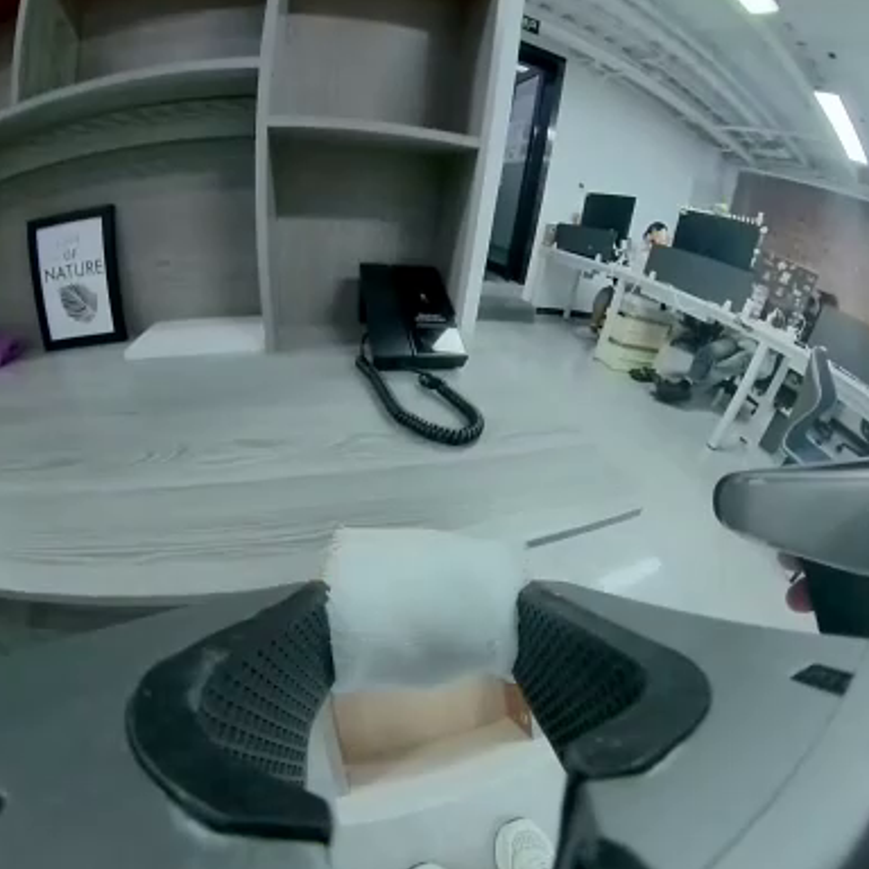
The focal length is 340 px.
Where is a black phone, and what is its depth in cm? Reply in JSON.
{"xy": [406, 308], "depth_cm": 43.7}
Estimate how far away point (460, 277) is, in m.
0.441
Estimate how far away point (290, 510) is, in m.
0.218
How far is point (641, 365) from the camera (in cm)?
248.3
